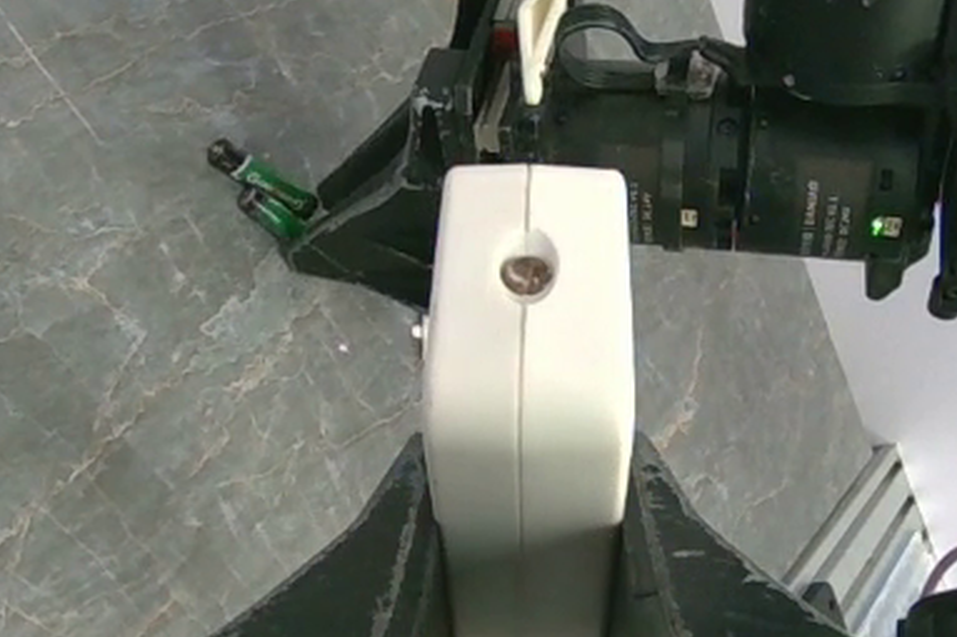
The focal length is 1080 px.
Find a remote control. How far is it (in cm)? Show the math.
Location: (530, 320)
Opposite edges: (433, 508), (623, 508)
Apparent size = 623 − 433 = 190 px
Physical size ≈ 1.9 cm
Depth = focal length × physical size / apparent size = 1080 × 1.9 / 190 = 10.8 cm
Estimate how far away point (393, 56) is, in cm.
46.9
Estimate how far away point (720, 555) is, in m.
0.101
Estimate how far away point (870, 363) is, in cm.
82.0
